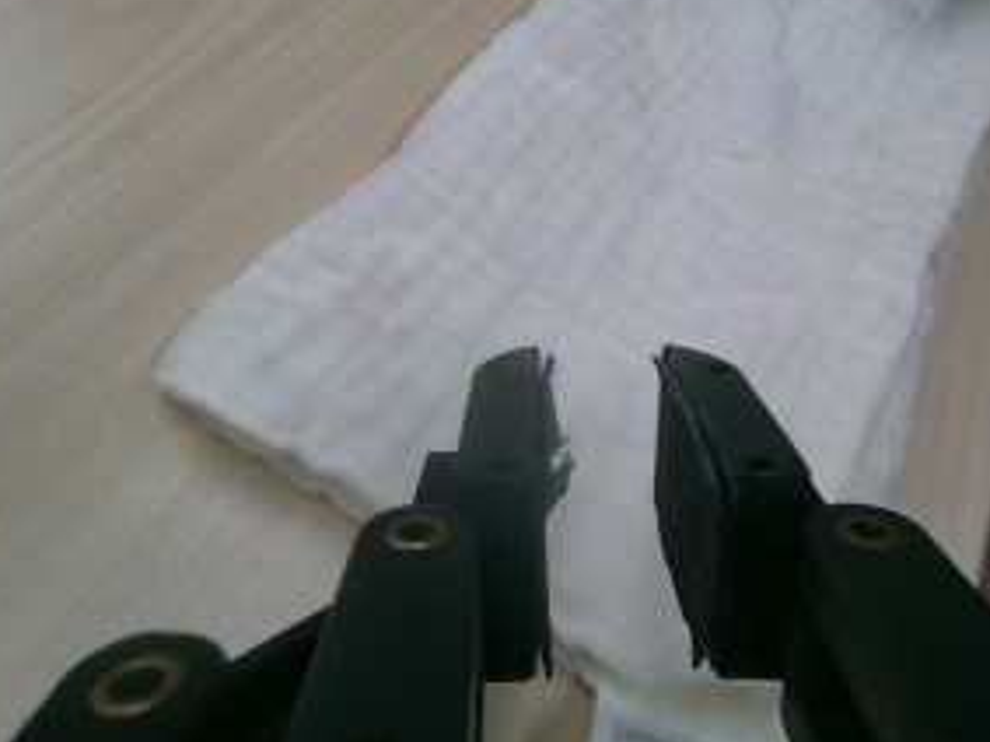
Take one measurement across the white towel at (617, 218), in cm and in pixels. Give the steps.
True span ≈ 14.2 cm
Endpoints: (439, 98), (909, 415)
Span in pixels = √((909 − 439)² + (415 − 98)²) = 567 px
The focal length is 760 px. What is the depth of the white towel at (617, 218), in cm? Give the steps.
Depth = focal length × true span / span in pixels = 760 × 14.2 / 567 = 19.0 cm
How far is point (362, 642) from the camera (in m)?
0.056
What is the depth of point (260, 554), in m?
0.134
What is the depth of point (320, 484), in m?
0.142
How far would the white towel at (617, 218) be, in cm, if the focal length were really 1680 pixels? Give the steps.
Depth = focal length × true span / span in pixels = 1680 × 14.2 / 567 = 42.1 cm
